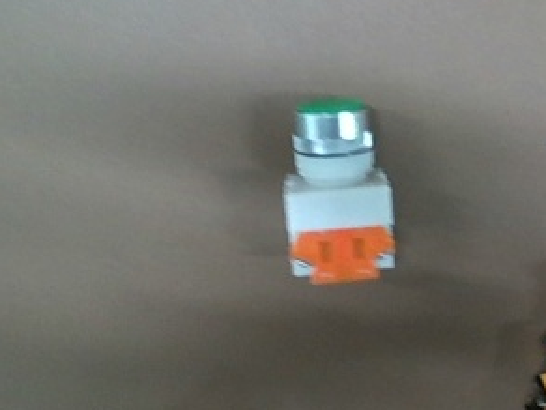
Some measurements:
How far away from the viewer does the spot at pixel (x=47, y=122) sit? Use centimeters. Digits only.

28

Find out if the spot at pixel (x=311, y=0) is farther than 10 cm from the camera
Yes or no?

Yes.

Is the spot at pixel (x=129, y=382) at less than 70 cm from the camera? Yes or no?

Yes.

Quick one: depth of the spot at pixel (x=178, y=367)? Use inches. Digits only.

12

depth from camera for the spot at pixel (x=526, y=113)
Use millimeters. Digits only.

268

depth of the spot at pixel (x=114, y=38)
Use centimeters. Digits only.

27

